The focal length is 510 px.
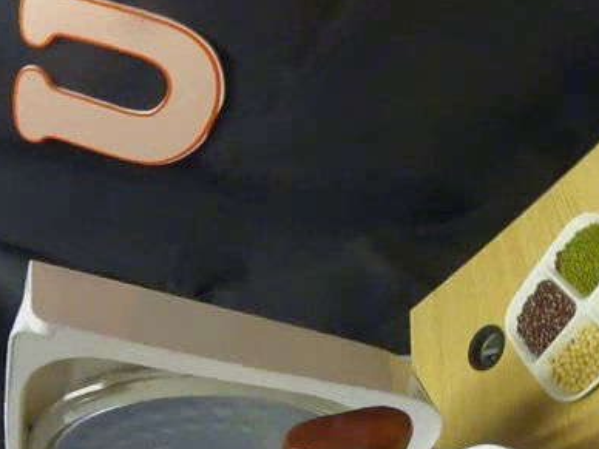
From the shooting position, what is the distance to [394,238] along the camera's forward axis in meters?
0.715

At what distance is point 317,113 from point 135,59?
0.762 feet

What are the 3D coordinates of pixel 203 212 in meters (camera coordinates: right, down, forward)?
(-0.143, -0.022, 0.722)

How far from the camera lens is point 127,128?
608 millimetres

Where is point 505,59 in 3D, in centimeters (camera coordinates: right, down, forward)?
(21.6, -20.5, 47.0)

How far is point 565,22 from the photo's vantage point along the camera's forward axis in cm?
41.7

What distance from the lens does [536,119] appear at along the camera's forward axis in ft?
1.706

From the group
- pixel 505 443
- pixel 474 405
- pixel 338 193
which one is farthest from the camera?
pixel 338 193

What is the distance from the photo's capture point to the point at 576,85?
0.473 m

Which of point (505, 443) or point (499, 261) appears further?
point (499, 261)

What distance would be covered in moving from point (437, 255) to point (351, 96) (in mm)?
314

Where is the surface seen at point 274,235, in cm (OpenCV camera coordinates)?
(-3.8, 1.8, 74.0)

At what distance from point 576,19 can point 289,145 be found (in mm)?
383

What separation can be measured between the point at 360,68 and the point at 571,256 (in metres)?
0.320

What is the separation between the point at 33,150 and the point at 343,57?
18.96 inches

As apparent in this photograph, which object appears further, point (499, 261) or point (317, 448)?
point (499, 261)

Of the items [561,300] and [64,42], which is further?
[64,42]

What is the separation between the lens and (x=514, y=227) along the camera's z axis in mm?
593

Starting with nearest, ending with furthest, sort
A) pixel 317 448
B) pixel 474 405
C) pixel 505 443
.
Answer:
pixel 317 448
pixel 505 443
pixel 474 405

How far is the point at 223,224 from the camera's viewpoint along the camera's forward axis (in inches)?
28.99

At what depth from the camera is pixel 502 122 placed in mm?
534

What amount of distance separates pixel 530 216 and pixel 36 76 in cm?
66.8

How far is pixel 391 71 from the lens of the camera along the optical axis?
0.515m
